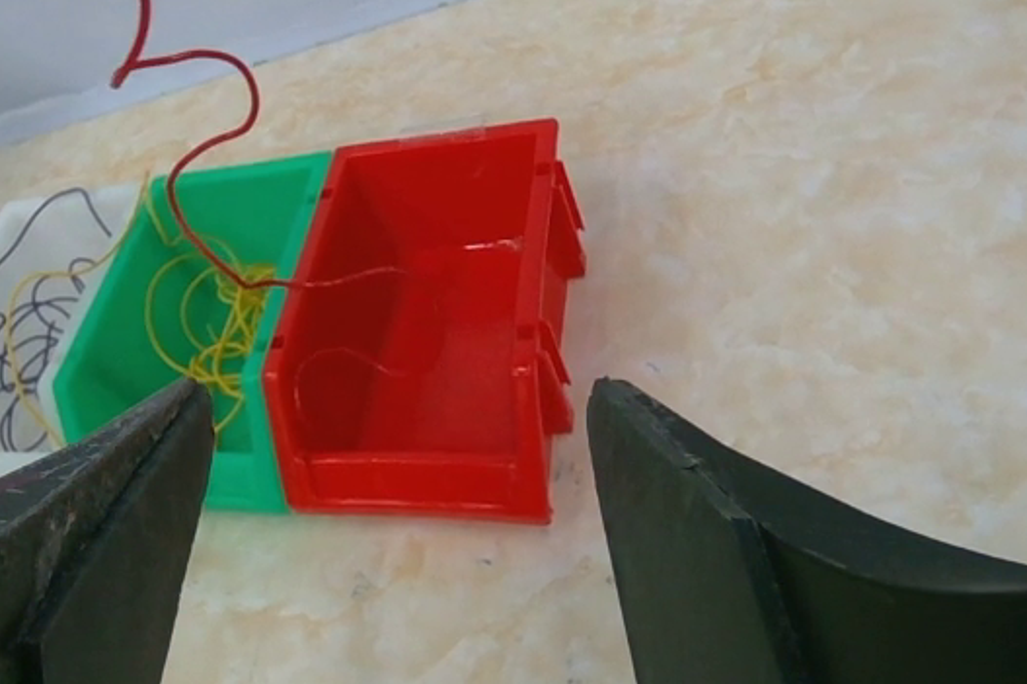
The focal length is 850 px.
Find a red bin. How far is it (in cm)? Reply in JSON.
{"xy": [416, 373], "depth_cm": 43.3}
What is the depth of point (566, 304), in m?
0.429
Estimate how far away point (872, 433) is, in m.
0.336
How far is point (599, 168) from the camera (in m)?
0.480
